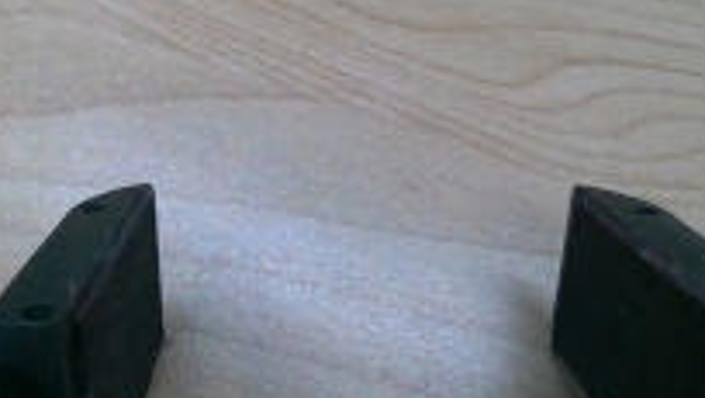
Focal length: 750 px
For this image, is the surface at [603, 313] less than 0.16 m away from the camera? Yes.
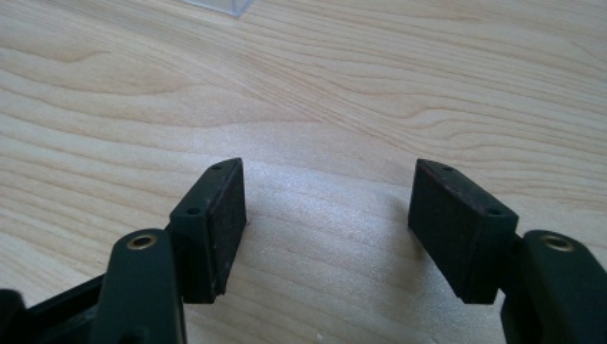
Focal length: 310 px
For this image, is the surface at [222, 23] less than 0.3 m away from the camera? Yes.
